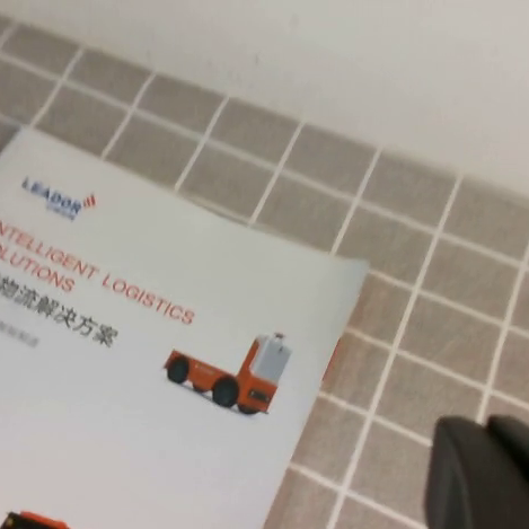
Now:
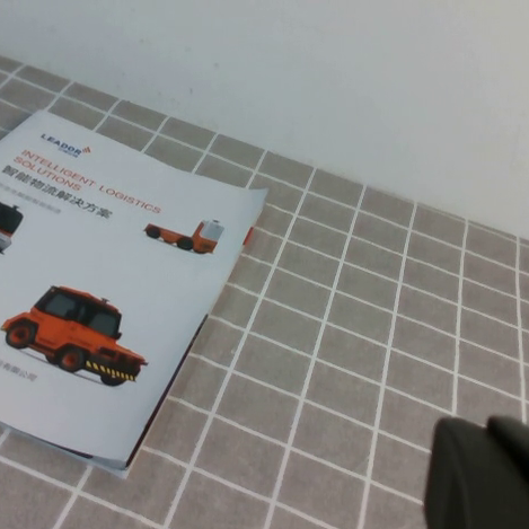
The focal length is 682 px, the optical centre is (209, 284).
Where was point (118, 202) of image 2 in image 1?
[130, 307]
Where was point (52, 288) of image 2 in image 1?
[9, 517]
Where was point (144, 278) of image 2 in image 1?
[156, 473]
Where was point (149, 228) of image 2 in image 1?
[172, 360]
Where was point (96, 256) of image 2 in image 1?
[84, 434]
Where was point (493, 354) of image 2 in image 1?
out of view
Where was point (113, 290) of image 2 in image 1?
[105, 509]
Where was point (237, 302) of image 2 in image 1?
[303, 508]
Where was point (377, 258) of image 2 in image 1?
out of view
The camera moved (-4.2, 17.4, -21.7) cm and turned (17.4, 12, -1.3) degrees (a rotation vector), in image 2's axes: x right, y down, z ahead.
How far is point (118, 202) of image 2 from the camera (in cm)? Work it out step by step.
In image 1: (130, 307)
Lens distortion: small
With the camera's turn undone = (130, 307) rotated by (-17.4, -12, 1.3) degrees = (-35, 527)
Shift in y = 527 - 202 = 325 px
Pixels from centre = 527 - 284 = 243 px
Depth = (focal length * move down - pixels from centre * move ahead) / shift = (682 * 17.4 - 243 * (-21.7)) / 325 = (11866.8 - (-5273.1)) / 325 = 17139.9 / 325 = 52.7 cm
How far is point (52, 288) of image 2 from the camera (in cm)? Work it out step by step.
In image 1: (9, 517)
Lens distortion: small
With the camera's turn undone = (9, 517) rotated by (-17.4, -12, 1.3) degrees = (-226, 819)
Shift in y = 819 - 288 = 531 px
Pixels from centre = 819 - 284 = 535 px
Depth = (focal length * move down - pixels from centre * move ahead) / shift = (682 * 17.4 - 535 * (-21.7)) / 531 = (11866.8 - (-11609.5)) / 531 = 23476.3 / 531 = 44.2 cm
